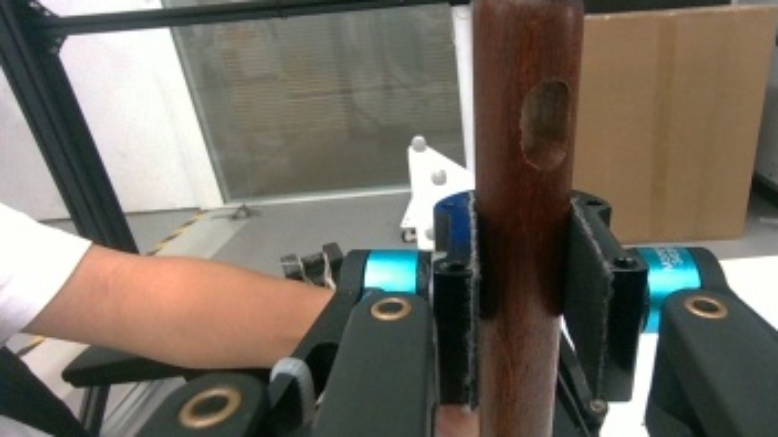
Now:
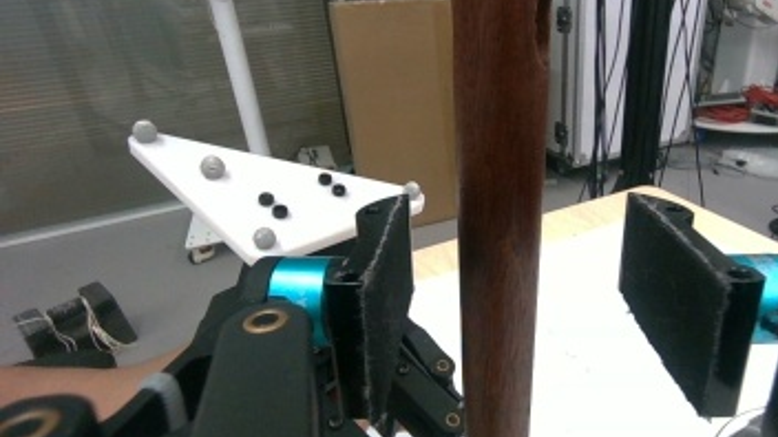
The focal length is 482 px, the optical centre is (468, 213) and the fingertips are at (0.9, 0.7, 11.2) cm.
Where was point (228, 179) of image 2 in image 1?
[445, 185]
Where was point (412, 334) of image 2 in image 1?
[572, 369]
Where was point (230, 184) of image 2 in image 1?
[446, 188]
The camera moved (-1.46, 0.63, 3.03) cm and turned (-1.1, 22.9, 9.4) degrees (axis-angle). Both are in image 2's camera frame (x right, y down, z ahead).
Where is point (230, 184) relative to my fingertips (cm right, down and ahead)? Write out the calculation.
Same point in image 1: (446, 188)
Lens distortion: small, but the shift is too small to rely on once the turn is undone
Estimated depth ≈ 14.3 cm
Right of the camera = (x − centre x) × depth ÷ focal length = (230 − 468) × 14.3 ÷ 482 = -7.1 cm
Down from the camera = (y − centre y) × depth ÷ focal length = (184 − 213) × 14.3 ÷ 482 = -0.9 cm
From the fingertips = (right, down, depth) − fingertips = (-7.1, -0.9, 14.3) − (0.9, 0.7, 11.2) = (-8.0, -1.6, 3.1) cm
Would the fingertips close on that exact spot? no
